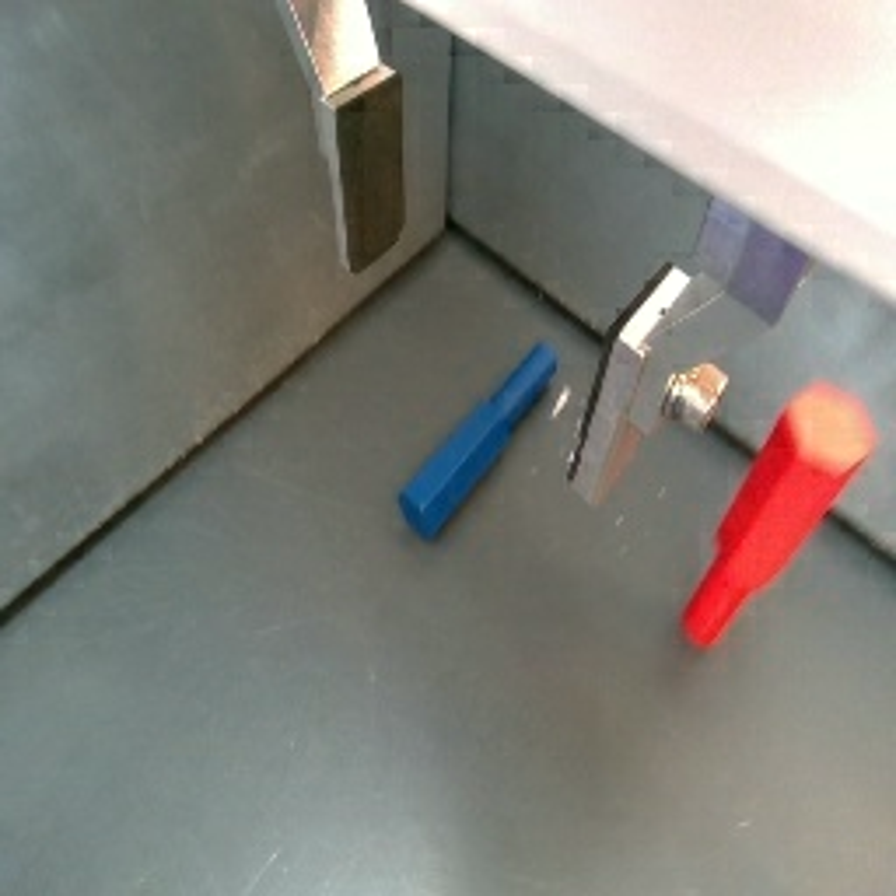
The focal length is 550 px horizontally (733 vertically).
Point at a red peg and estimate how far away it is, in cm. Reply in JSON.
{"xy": [824, 435], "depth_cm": 15.0}
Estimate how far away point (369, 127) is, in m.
0.149
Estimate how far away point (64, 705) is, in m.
0.223
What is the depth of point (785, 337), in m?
0.256
